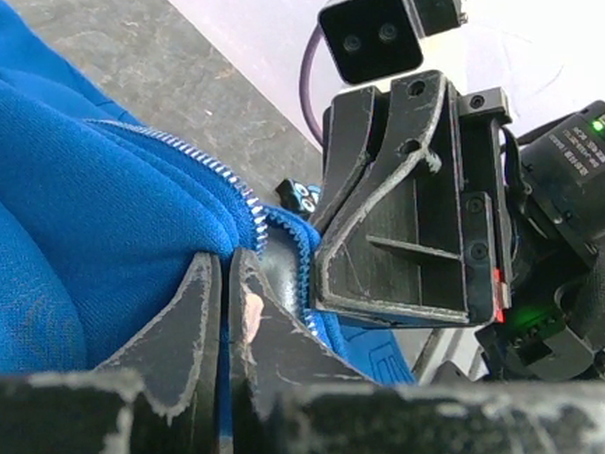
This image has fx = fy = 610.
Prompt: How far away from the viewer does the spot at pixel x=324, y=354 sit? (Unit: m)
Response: Roughly 0.087m from the viewpoint.

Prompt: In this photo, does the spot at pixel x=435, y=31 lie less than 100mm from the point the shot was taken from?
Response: No.

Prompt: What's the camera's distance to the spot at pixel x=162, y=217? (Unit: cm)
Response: Roughly 13.9cm from the viewpoint.

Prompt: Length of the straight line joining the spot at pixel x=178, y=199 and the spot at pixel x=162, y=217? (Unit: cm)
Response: Looks like 0.6cm.

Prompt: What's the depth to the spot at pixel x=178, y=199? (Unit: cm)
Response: Somewhere near 14.1cm.

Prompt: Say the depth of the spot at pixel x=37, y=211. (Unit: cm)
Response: Depth: 14.5cm.

